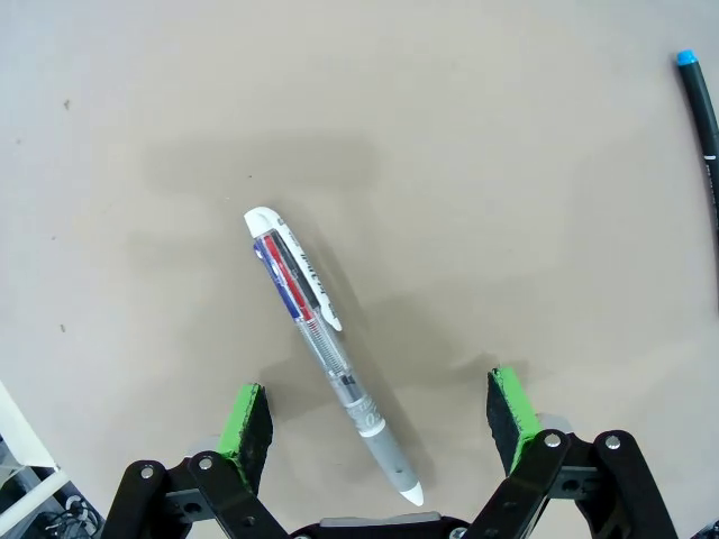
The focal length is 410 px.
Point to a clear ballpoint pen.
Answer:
(316,326)

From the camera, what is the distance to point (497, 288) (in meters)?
0.142

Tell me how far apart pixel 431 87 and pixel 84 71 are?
0.436 feet

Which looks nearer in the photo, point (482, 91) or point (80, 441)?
point (482, 91)

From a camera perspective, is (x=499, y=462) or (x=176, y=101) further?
(x=499, y=462)

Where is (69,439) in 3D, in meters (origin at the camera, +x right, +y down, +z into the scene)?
(-0.152, 0.087, 0.163)

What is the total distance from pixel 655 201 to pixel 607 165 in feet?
0.097

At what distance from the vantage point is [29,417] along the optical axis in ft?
0.526

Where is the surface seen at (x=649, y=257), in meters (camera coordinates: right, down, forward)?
(0.121, -0.007, 0.139)

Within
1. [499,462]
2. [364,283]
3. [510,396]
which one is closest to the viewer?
[510,396]

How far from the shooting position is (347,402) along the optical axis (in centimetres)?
14.4

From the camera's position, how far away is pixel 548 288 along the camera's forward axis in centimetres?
14.2

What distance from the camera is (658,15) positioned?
112 millimetres

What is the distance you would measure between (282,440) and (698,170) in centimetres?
21.6

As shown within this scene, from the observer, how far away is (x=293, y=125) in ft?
0.419

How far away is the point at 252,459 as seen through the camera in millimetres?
113

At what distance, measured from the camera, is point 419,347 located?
0.148m
